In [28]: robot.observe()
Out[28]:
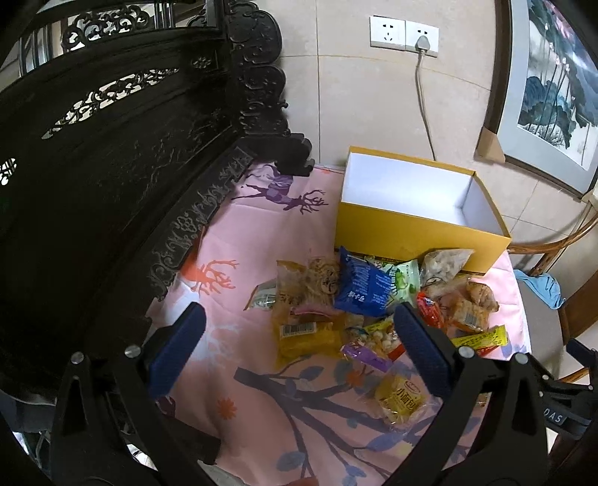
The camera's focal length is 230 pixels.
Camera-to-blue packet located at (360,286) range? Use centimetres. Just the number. 28.4
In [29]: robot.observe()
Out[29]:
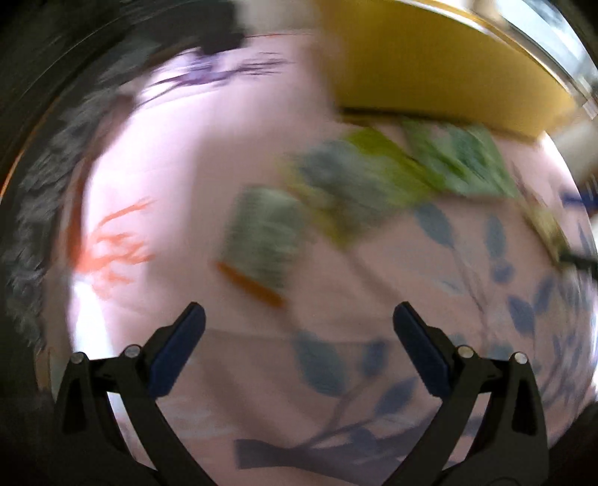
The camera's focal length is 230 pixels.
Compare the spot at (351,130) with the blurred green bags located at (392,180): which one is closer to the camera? blurred green bags located at (392,180)
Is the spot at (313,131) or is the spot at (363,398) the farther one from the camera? spot at (313,131)
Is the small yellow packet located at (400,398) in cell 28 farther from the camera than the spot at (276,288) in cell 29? yes
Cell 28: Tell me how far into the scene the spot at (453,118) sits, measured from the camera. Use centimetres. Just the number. 44.2
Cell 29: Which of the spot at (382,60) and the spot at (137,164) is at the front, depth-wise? spot at (382,60)
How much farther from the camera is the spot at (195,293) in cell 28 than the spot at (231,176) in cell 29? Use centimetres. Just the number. 19.1
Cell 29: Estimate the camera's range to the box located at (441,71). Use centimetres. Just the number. 12.2
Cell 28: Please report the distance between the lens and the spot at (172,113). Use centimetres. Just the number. 31.7
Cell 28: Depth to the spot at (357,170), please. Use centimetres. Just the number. 51.7
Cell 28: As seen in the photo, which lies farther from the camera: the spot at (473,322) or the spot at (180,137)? spot at (180,137)
